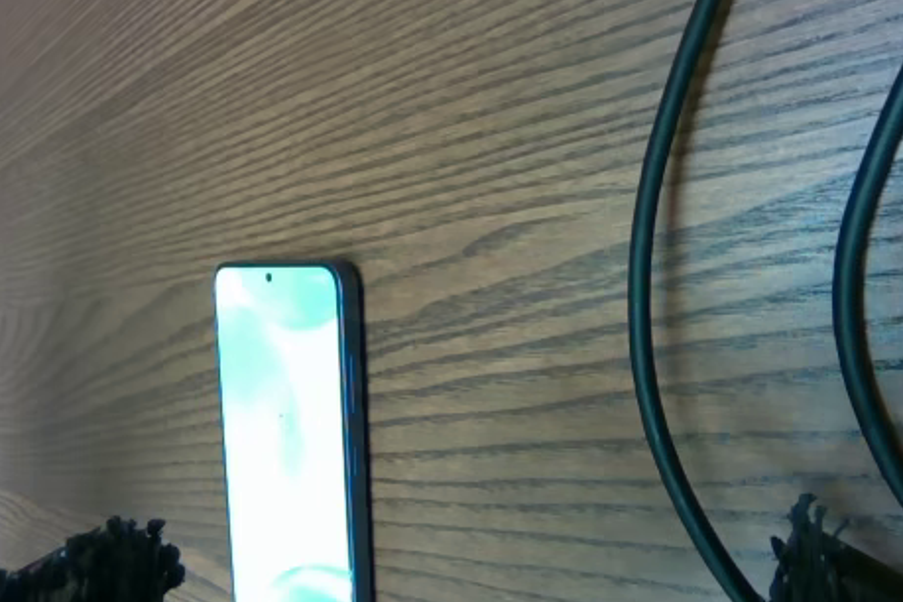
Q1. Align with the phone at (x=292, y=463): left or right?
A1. Left.

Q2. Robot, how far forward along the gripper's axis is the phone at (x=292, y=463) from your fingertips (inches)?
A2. 4.3 in.

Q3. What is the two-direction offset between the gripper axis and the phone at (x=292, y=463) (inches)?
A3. 2.5 in to the left, 2.6 in down.

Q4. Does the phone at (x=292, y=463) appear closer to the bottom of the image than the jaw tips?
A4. No.

